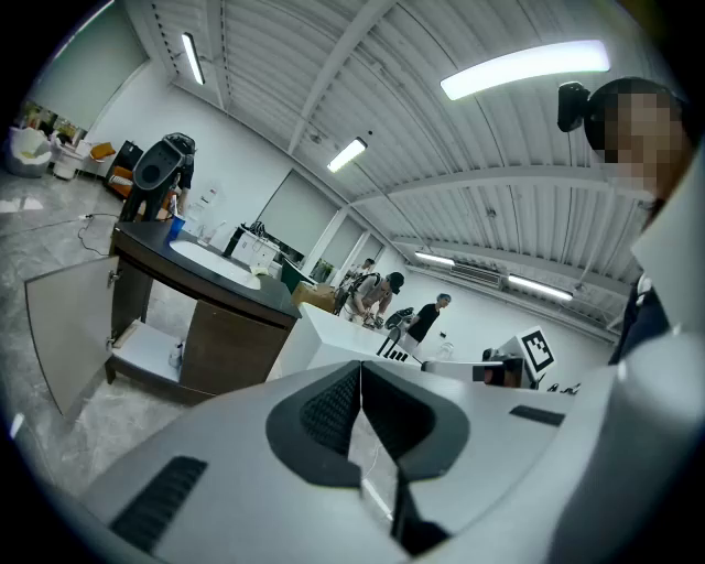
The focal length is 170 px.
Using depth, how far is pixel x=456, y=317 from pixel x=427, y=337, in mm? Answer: 982 mm
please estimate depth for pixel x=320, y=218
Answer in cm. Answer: 418.2 cm
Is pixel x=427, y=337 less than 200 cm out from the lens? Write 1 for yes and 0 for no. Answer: 0
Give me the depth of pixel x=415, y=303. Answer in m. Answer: 5.087 m
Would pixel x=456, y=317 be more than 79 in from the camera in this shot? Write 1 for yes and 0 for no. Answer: 1
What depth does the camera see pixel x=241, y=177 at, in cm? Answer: 287.5 cm
